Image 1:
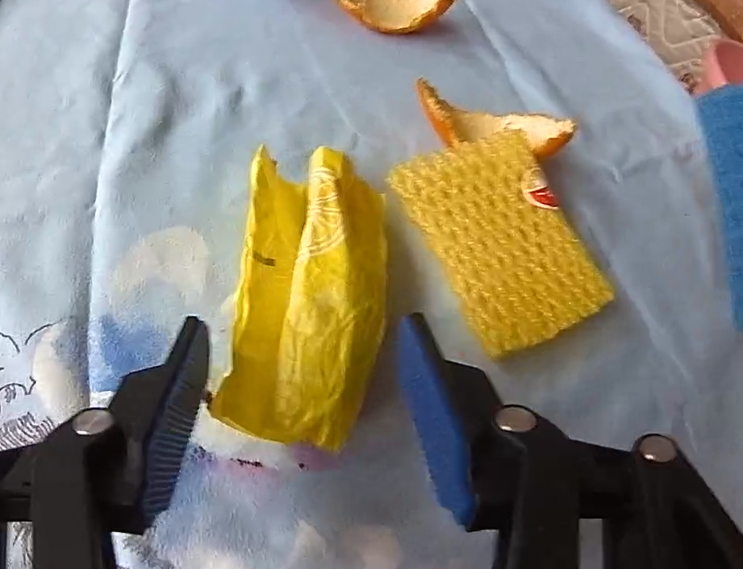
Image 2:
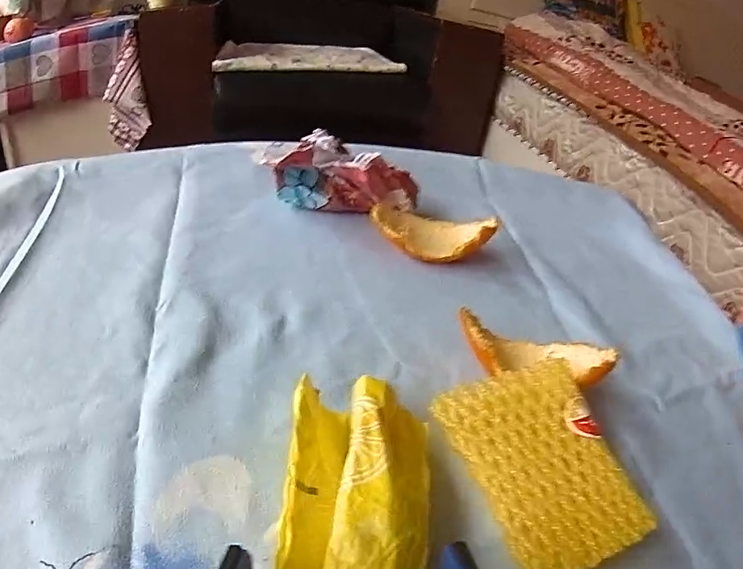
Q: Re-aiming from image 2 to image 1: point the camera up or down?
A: down
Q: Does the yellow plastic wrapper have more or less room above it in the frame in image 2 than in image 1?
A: more
